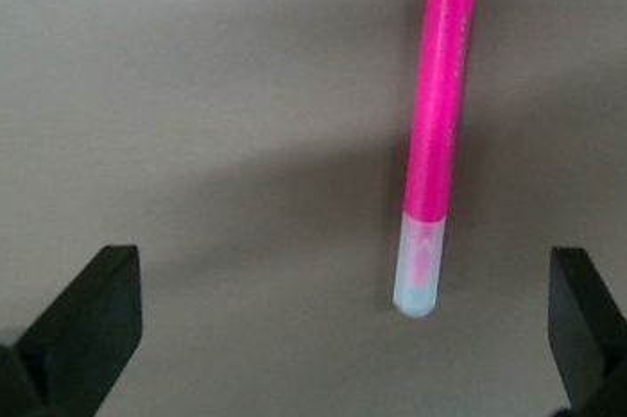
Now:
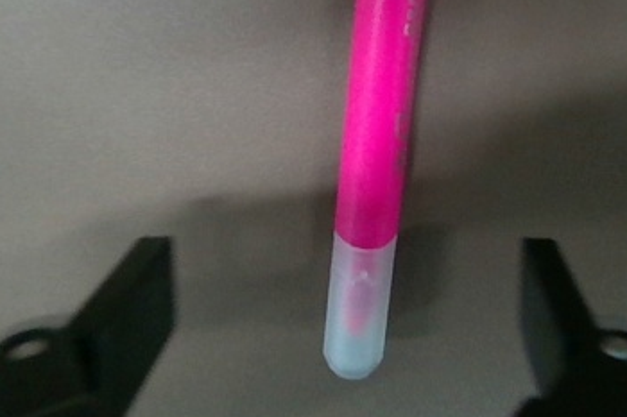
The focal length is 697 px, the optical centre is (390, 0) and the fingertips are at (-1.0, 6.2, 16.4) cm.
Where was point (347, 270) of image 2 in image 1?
[413, 238]
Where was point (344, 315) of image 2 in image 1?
[410, 272]
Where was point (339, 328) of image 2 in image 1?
[405, 281]
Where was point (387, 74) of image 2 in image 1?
[443, 108]
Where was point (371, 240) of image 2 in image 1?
[430, 217]
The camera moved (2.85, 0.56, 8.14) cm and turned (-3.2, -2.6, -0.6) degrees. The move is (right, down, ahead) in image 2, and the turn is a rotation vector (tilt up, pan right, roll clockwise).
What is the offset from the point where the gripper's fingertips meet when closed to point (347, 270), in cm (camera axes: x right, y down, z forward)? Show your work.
Match in image 1: (413, 238)
Lens distortion: small
Corrected for the turn = (413, 238) rotated by (3.2, 2.6, 0.6) degrees = (442, 196)
Shift in x = 442 - 347 = 95 px
Pixels from centre = 442 - 390 = 52 px
Depth = (focal length × move right - pixels from centre × move ahead) / shift = (697 × 2.85 - 52 × 8.14) / 95 = (1986.45 - 423.28) / 95 = 1563.17 / 95 = 16.5 cm
Right of the camera = (x - centre x) × depth / focal length = (347 - 390) × 16.5 / 697 = -1.0 cm
Down from the camera = (y - centre y) × depth / focal length = (270 - 0) × 16.5 / 697 = 6.4 cm
From the fingertips = (right, down, depth) - fingertips = (-1.0, 6.4, 16.5) - (-1.0, 6.2, 16.4) = (0.0, 0.2, 0.1) cm
Would the fingertips close on that exact spot? yes
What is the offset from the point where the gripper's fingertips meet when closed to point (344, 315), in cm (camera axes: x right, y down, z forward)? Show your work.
Match in image 1: (410, 272)
Lens distortion: small
Corrected for the turn = (410, 272) rotated by (3.2, 2.6, 0.6) degrees = (438, 229)
Shift in x = 438 - 344 = 94 px
Pixels from centre = 438 - 390 = 48 px
Depth = (focal length × move right - pixels from centre × move ahead) / shift = (697 × 2.85 - 48 × 8.14) / 94 = (1986.45 - 390.72) / 94 = 1595.73 / 94 = 17.0 cm
Right of the camera = (x - centre x) × depth / focal length = (344 - 390) × 17.0 / 697 = -1.1 cm
Down from the camera = (y - centre y) × depth / focal length = (315 - 0) × 17.0 / 697 = 7.7 cm
From the fingertips = (right, down, depth) - fingertips = (-1.1, 7.7, 17.0) - (-1.0, 6.2, 16.4) = (-0.1, 1.5, 0.6) cm
Would the fingertips close on that exact spot? maybe
